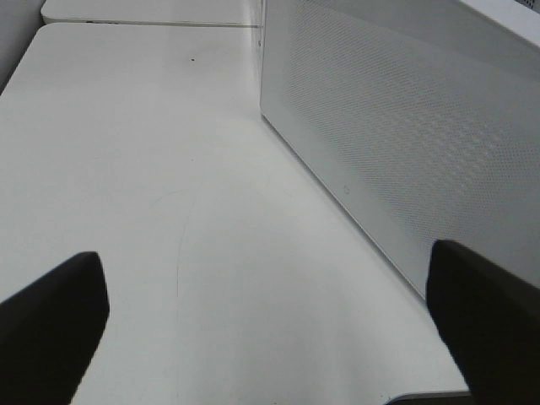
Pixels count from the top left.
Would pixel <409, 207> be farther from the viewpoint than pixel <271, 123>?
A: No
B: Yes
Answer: A
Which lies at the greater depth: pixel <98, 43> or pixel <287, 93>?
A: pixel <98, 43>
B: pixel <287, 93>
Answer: A
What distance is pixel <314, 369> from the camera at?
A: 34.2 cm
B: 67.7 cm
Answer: A
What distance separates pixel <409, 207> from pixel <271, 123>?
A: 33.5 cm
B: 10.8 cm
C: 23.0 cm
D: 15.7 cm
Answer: C
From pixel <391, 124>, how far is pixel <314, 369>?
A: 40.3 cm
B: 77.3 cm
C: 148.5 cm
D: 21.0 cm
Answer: D
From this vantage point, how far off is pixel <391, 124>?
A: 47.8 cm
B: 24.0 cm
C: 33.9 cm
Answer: C
